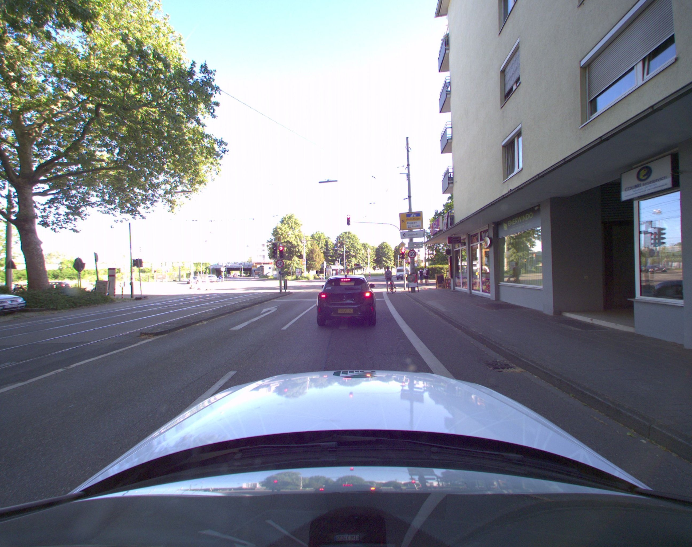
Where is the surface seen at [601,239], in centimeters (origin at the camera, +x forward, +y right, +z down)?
(707, 685, -87)

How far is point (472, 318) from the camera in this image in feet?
23.9

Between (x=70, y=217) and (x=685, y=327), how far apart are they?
28.6 metres

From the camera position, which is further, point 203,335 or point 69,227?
point 69,227

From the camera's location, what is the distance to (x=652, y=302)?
4.62m

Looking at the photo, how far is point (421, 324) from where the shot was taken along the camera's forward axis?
7280 mm

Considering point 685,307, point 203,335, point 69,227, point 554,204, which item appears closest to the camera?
point 685,307

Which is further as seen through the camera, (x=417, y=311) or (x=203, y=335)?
(x=417, y=311)

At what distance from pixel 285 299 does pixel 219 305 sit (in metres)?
3.41

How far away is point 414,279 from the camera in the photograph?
37.8m

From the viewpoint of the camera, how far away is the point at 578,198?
6960 mm

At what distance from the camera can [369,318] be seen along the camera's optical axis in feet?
23.9

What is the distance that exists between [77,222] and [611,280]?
29.8m

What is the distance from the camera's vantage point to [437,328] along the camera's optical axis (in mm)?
6858

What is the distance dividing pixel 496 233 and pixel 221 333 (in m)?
10.5

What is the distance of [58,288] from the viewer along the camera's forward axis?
14.8m

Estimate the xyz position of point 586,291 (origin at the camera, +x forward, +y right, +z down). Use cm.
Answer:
(696, 634, 53)

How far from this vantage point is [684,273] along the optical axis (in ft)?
13.1

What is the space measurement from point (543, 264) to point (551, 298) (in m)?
0.96

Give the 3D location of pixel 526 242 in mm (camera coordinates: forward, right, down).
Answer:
(9495, 6439, -1051)

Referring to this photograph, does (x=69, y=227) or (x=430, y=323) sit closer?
(x=430, y=323)

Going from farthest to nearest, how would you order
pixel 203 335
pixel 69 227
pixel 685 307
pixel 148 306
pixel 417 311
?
pixel 69 227 → pixel 148 306 → pixel 417 311 → pixel 203 335 → pixel 685 307

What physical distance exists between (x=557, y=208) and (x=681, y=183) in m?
3.07
